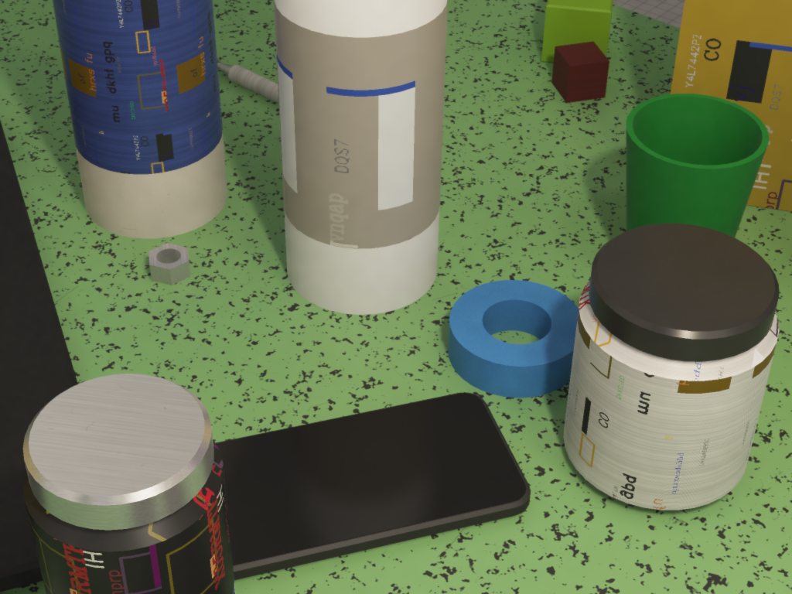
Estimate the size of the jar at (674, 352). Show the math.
Physical span: about 11.7 cm
Endpoints: (655, 508), (690, 224)
Apparent span = sqrt((690 - 655)^2 + (508 - 224)^2) = 286 px
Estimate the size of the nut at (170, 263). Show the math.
Physical span: about 1.8 cm
Endpoints: (150, 266), (188, 262)
Apparent span = sqrt((188 - 150)^2 + (266 - 262)^2) = 38 px
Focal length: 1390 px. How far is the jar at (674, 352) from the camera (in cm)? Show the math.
Depth = focal length * physical span / apparent span = 1390 * 11.7 / 286 = 56.9 cm
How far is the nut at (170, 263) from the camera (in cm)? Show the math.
Depth = focal length * physical span / apparent span = 1390 * 1.8 / 38 = 65.8 cm
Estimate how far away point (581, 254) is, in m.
0.711
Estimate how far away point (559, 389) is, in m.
0.632
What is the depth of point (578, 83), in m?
0.822
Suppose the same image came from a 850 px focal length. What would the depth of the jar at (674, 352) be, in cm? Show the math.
Depth = focal length * physical span / apparent span = 850 * 11.7 / 286 = 34.8 cm
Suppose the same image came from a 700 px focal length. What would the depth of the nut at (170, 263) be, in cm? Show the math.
Depth = focal length * physical span / apparent span = 700 * 1.8 / 38 = 33.2 cm
